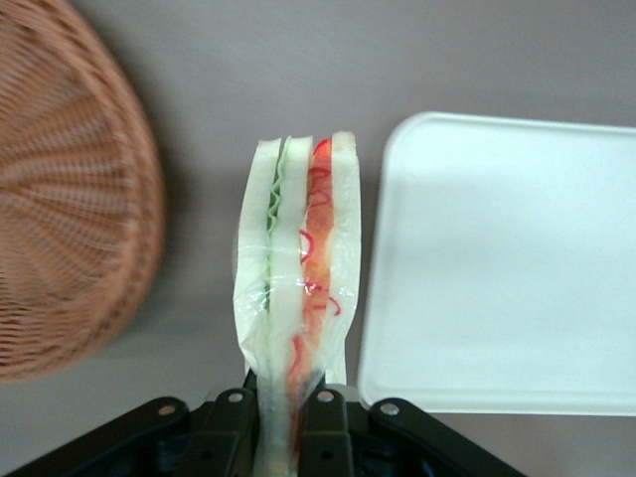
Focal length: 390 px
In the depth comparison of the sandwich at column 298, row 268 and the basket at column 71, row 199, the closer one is the sandwich.
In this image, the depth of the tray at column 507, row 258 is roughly 326mm.
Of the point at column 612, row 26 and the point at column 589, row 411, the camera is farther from the point at column 589, row 411.
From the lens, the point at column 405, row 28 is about 267mm away.
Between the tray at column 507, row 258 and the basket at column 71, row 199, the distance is 346mm.
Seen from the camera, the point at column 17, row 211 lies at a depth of 280mm.
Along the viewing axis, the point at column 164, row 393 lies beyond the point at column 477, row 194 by 47mm.
